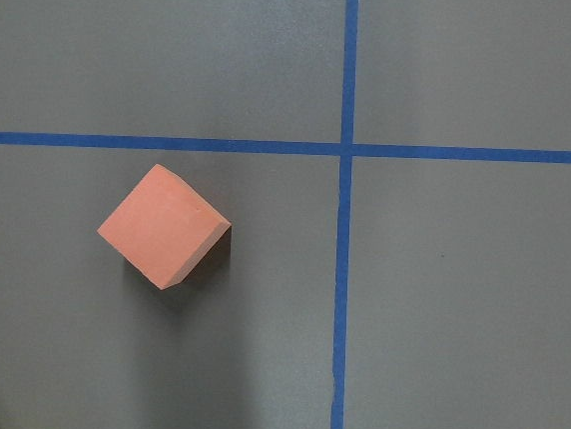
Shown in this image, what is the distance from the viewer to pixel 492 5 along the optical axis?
37.4cm

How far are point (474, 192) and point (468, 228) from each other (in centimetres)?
3.0

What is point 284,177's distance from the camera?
0.373 m

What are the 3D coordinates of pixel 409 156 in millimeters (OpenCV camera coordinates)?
(101, -47, 372)

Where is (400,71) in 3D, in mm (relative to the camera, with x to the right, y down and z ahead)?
(94, -116, 374)

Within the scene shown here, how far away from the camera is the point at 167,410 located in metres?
0.370

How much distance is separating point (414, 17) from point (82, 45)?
272 millimetres

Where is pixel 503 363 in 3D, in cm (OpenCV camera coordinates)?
(17.6, 12.0, 36.7)

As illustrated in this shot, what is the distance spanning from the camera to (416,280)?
1.214 ft

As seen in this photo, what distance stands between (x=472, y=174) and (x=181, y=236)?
235mm

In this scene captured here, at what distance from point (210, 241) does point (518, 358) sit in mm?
263

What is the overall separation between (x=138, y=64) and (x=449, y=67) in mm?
254

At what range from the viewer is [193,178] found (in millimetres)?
374

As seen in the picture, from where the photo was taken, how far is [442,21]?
1.229ft

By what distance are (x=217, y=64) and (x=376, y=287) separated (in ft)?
0.729

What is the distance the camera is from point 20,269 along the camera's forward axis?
37.5 centimetres

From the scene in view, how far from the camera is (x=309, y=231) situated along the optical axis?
372 millimetres

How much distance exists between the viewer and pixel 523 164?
0.371 metres
